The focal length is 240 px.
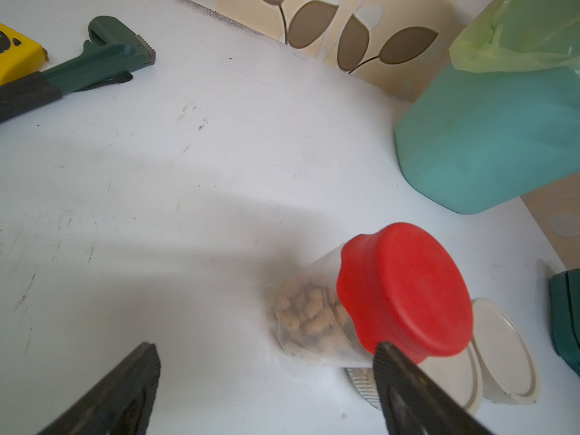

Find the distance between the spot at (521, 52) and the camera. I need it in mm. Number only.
284
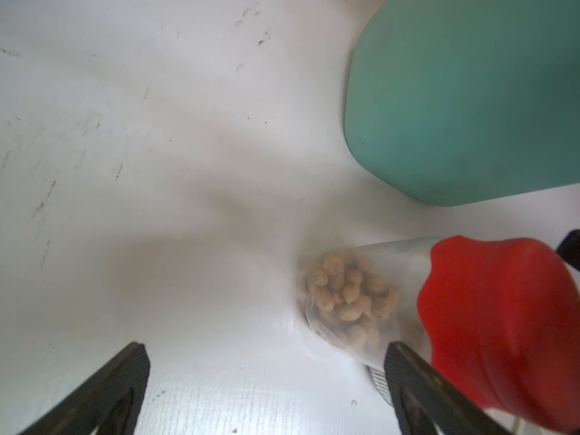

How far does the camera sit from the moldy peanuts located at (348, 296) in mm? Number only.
151
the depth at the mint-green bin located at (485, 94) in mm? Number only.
159
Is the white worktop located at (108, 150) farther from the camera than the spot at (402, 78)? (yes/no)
no
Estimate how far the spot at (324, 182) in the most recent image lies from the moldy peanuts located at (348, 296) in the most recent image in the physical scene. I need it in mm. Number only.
108
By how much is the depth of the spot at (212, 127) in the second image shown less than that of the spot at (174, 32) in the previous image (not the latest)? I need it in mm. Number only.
149
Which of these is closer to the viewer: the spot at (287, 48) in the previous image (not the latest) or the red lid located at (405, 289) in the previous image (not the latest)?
red lid located at (405, 289) in the previous image (not the latest)
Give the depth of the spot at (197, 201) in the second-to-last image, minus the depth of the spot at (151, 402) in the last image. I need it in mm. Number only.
97
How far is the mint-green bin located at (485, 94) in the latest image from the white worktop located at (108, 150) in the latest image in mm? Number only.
236
